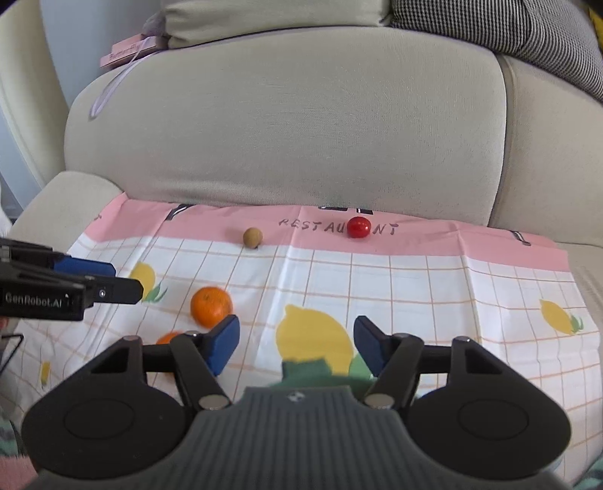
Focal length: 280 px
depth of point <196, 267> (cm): 36
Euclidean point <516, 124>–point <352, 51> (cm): 28
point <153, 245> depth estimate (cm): 40
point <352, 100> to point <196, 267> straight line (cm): 32
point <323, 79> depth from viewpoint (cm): 36
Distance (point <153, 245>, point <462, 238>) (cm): 45
